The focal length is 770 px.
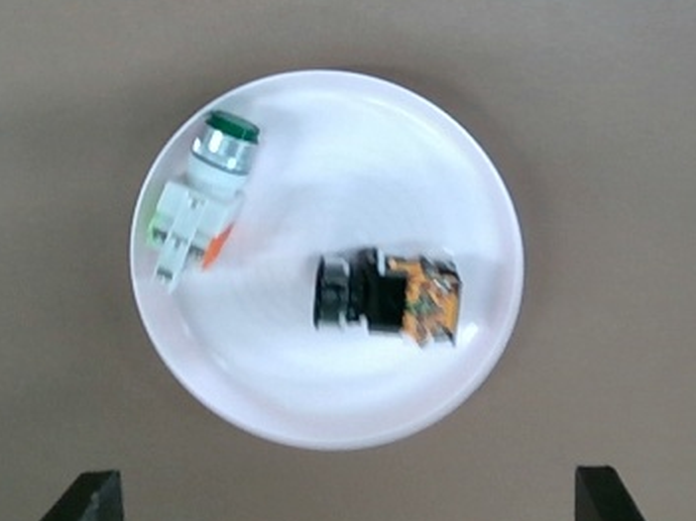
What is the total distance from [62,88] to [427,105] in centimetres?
17.4

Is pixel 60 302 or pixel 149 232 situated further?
pixel 60 302

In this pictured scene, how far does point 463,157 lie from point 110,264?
18.4cm

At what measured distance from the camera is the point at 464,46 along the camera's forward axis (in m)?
0.347

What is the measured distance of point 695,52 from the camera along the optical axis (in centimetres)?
33.7

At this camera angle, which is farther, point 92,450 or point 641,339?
point 92,450

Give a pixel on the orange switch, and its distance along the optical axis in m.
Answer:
(387, 296), 0.356 m

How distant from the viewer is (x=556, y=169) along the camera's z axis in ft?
1.180

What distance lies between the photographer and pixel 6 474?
0.433m

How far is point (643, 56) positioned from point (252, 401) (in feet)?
0.835

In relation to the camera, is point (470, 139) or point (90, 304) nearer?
point (470, 139)

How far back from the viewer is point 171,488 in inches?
16.82

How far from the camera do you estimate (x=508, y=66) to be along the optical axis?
0.348m

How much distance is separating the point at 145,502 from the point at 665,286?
0.296 metres

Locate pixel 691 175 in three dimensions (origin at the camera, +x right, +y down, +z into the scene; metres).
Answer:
(0.164, -0.041, 0.354)

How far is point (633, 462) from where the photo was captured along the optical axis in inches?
15.74

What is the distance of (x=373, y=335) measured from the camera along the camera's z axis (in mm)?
389

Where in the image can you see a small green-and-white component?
(199,199)

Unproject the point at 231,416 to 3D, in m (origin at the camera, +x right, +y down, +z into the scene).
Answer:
(-0.058, 0.078, 0.396)

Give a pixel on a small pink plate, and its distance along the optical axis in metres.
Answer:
(338,407), 0.400 metres
